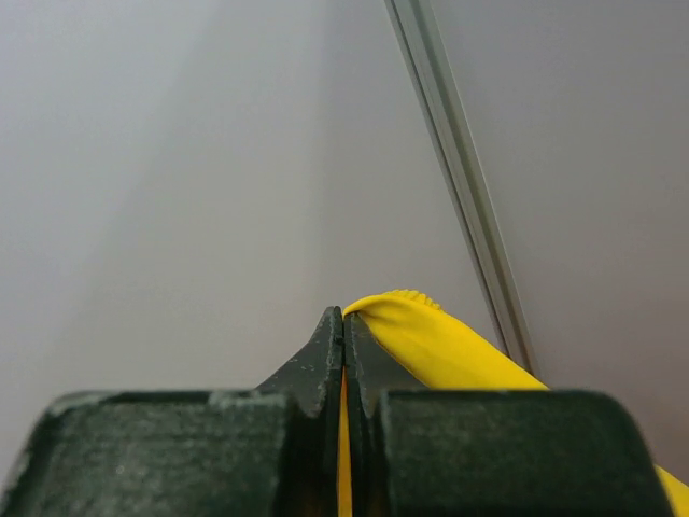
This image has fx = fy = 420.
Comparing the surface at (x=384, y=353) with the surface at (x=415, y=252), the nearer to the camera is the surface at (x=384, y=353).
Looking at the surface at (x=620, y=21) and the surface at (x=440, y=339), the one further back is the surface at (x=620, y=21).
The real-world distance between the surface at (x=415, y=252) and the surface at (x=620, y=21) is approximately 11.2 in.
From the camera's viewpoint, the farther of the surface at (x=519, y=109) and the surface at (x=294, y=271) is the surface at (x=294, y=271).
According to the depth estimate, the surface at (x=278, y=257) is 17.2 in from the camera.
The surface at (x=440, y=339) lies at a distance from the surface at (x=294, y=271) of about 12.0 in.
